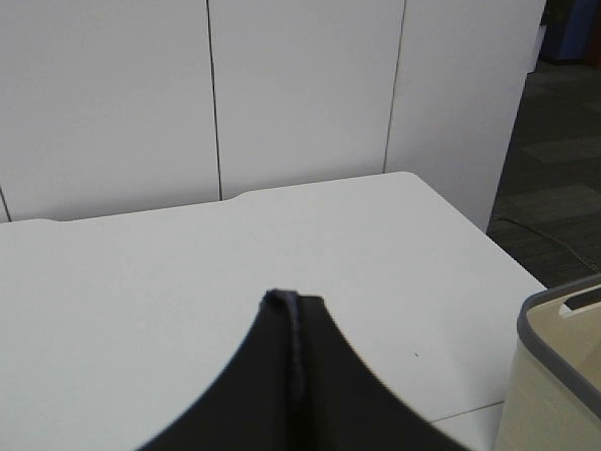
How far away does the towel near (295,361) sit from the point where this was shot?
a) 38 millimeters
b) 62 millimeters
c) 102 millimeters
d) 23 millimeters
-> c
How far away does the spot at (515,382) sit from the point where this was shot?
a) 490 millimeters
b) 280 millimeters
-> a
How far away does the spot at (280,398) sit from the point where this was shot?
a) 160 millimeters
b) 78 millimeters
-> b
